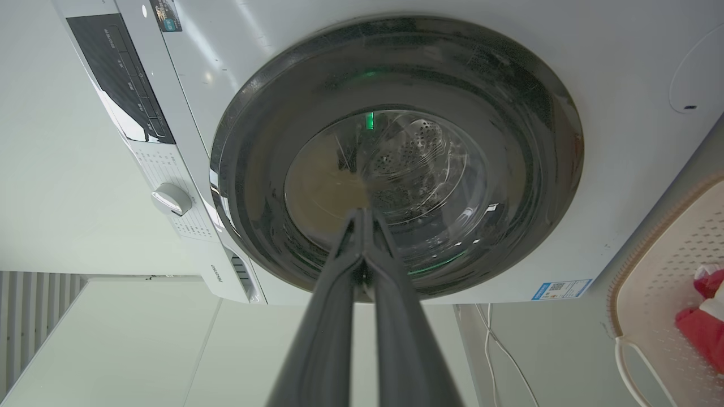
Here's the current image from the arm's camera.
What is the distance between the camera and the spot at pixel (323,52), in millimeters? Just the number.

270

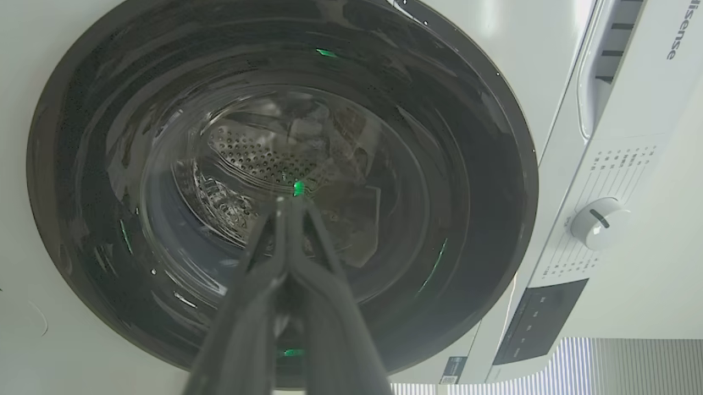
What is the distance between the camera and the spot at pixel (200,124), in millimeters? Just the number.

409

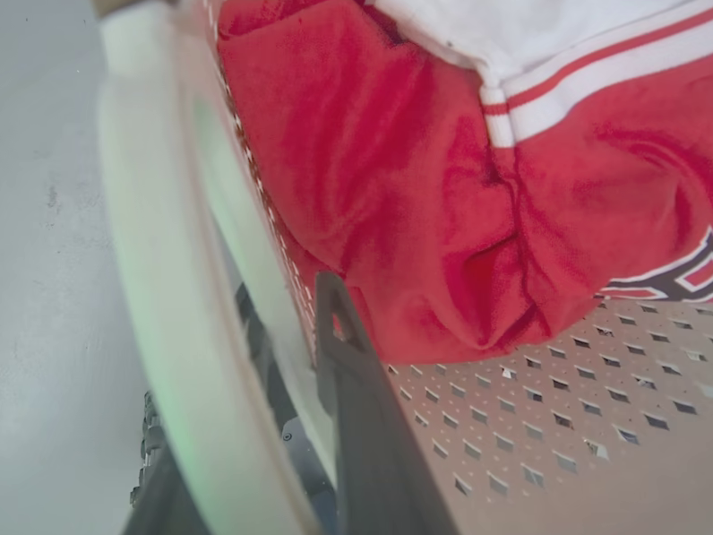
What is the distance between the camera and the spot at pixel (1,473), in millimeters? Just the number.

428

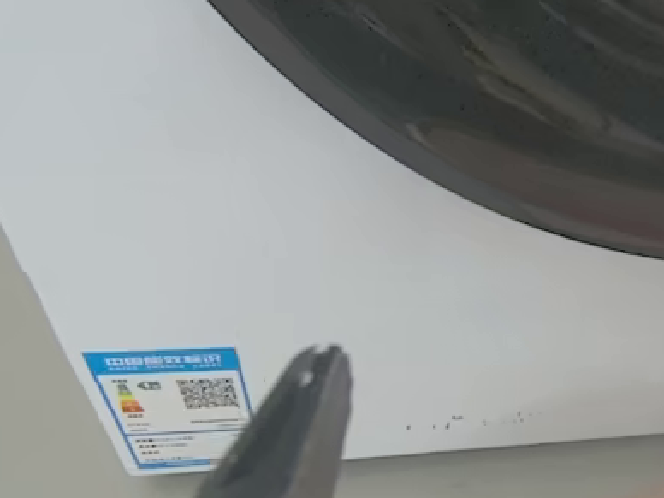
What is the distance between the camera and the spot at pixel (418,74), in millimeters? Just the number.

280

